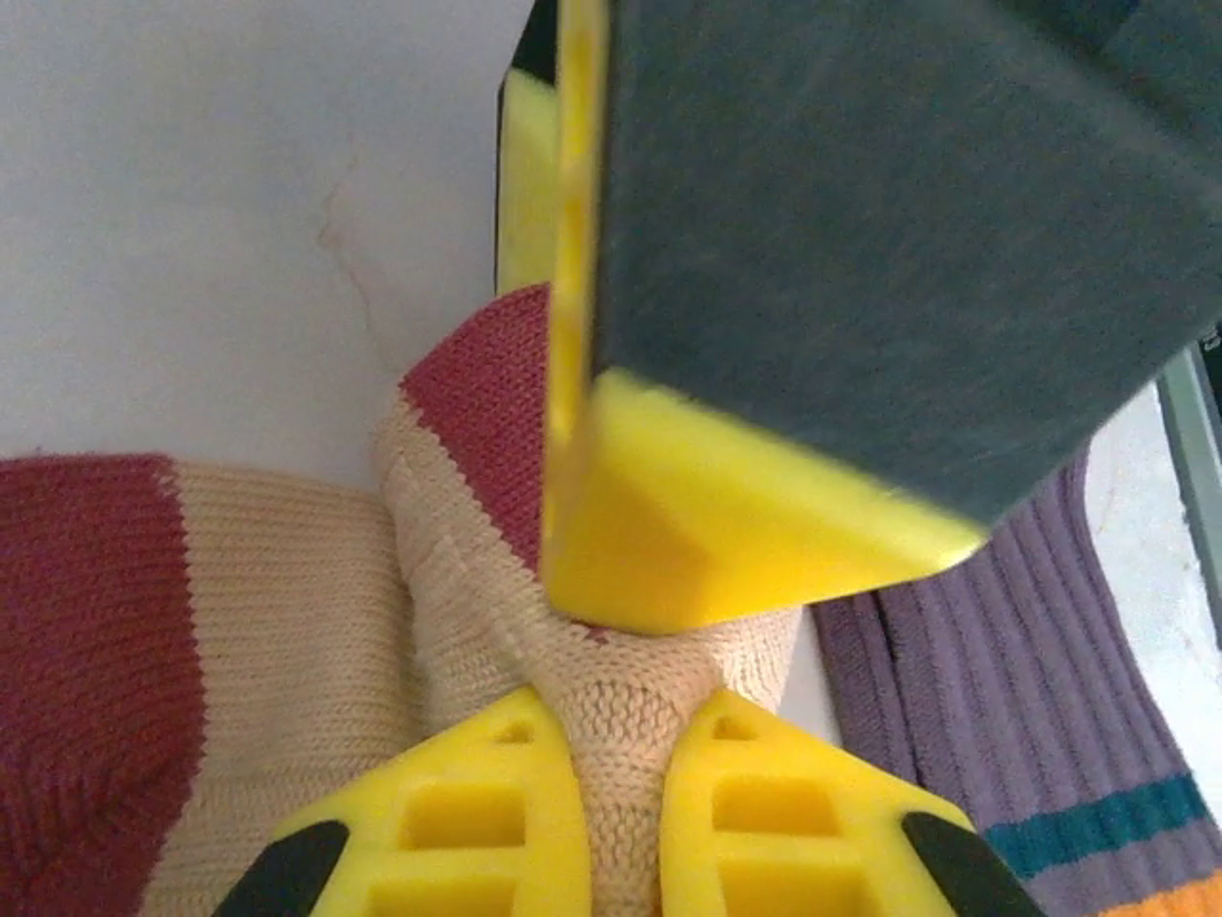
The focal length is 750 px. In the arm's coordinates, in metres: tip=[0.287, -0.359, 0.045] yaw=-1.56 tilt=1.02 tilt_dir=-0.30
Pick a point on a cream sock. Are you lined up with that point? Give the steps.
Cream sock: pixel (289, 633)
Going straight down, the gripper lands at: (542, 762)
Gap right in the image ≈ -0.041 m
Gap up in the image ≈ 0.013 m
Image right, in the arm's axes = (cos(yaw), sin(yaw)) = (cos(-1.56), sin(-1.56)) = (0.011, -1.000)
Image up, in the arm's axes = (-sin(yaw), cos(yaw)) = (1.000, 0.011)
Move = gap right · image right + gap up · image up = -0.041 · (0.011, -1.000) + 0.013 · (1.000, 0.011) = (0.013, 0.041) m
New position = tip + move = (0.287, -0.359) + (0.013, 0.041) = (0.300, -0.318) m
Length of the move = √(0.013² + 0.041²) = 0.043 m
Lined up (within 0.02 m)? 0.043 ≥ 0.02, so no
